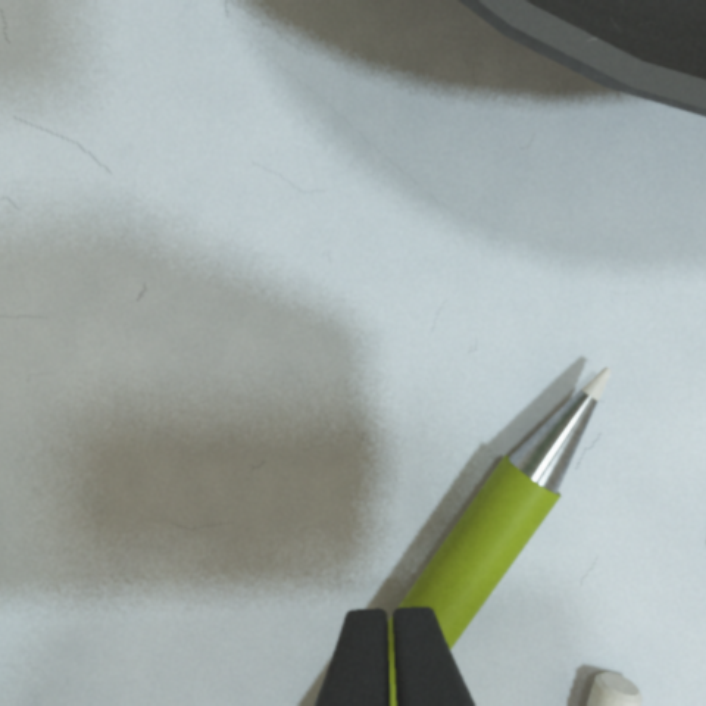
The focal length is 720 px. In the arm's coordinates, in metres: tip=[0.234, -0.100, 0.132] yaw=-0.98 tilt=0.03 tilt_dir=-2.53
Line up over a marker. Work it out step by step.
Marker: at (500, 521)
Where the gripper would land: (387, 547)
Error right in the image: about 0.022 m
Error up in the image: about 0.009 m
Image right, in the arm's axes = (cos(yaw), sin(yaw)) = (cos(-0.98), sin(-0.98)) = (0.557, -0.830)
Image up, in the arm's axes = (-sin(yaw), cos(yaw)) = (0.830, 0.557)
Move = error right * image right + error up * image up = 0.022 * (0.557, -0.830) + 0.009 * (0.830, 0.557) = (0.020, -0.013) m
Target = tip + move = (0.234, -0.100) + (0.020, -0.013) = (0.254, -0.113) m
Length of the move = sqrt(0.020^2 + (-0.013)^2) = 0.024 m
Lined up before the move (within 0.02 m)? 0.024 >= 0.02, so no
